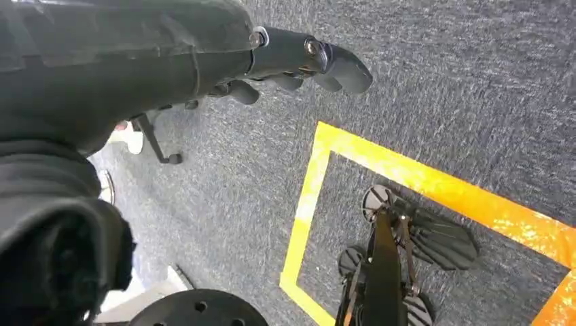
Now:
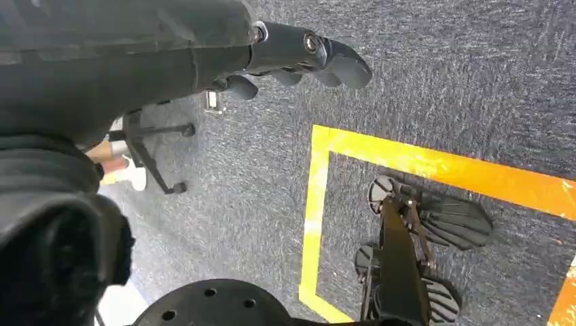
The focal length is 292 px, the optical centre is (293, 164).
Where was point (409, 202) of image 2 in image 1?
[402, 217]
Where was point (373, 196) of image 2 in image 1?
[367, 203]
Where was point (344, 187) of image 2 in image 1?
[339, 188]
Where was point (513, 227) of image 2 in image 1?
[498, 257]
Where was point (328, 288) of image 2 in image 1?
[309, 281]
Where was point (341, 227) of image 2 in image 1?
[330, 226]
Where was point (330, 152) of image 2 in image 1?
[331, 151]
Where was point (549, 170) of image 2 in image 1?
[544, 209]
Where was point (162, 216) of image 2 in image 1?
[154, 184]
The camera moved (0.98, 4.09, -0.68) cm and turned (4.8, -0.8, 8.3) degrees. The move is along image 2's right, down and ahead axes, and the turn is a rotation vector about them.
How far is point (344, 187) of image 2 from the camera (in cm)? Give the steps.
Same point in image 1: (339, 188)
Lens distortion: small
Without the rotation = (339, 188) rotated by (-4.8, 0.8, -8.3) degrees = (348, 206)
Shift in y = 206 − 187 = 19 px
Pixels from centre = 206 − 164 = 42 px
Depth = (focal length × move down − pixels from centre × move ahead) ÷ shift = (292 × 4.09 − 42 × (-0.68)) ÷ 19 = (1194.28 − (-28.56)) ÷ 19 = 1222.84 ÷ 19 = 64.4 cm
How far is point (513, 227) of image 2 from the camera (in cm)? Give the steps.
Same point in image 1: (498, 257)
Lens distortion: small
Without the rotation = (498, 257) rotated by (-4.8, 0.8, -8.3) degrees = (523, 253)
Shift in y = 253 − 227 = 26 px
Pixels from centre = 253 − 164 = 89 px
Depth = (focal length × move down − pixels from centre × move ahead) ÷ shift = (292 × 4.09 − 89 × (-0.68)) ÷ 26 = (1194.28 − (-60.52)) ÷ 26 = 1254.8 ÷ 26 = 48.3 cm
